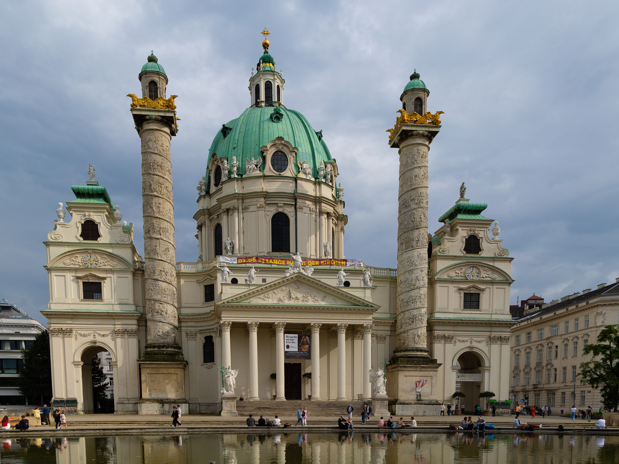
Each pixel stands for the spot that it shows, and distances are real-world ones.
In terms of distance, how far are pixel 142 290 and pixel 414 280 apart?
2325 centimetres

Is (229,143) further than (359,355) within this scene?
Yes

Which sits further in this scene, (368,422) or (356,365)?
(356,365)

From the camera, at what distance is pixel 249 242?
4983 centimetres

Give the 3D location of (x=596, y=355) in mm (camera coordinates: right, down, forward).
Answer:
(22872, 9806, 41009)

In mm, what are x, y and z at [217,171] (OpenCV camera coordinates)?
(-9680, -6412, 53438)

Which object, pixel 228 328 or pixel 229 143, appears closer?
pixel 228 328

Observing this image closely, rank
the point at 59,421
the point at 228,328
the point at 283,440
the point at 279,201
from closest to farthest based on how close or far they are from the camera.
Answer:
the point at 283,440
the point at 59,421
the point at 228,328
the point at 279,201

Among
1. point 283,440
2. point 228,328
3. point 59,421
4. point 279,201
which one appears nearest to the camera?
point 283,440

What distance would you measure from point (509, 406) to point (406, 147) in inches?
961

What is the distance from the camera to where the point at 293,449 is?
841 inches

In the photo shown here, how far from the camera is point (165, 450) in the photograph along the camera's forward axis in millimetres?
20914

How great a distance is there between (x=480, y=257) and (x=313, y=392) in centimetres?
1979

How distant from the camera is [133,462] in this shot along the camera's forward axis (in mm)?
17970

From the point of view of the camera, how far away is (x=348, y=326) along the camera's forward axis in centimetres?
4320

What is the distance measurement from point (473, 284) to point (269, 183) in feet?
70.7

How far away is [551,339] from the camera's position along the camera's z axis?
59.5 meters

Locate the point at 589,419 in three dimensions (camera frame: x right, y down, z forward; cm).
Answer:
(2207, 1480, 4052)

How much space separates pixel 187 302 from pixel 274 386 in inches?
421

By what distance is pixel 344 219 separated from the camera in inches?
2281

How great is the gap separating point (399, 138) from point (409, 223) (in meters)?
7.32

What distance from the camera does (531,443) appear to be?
2487 centimetres

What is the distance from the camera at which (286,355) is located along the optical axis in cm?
4113
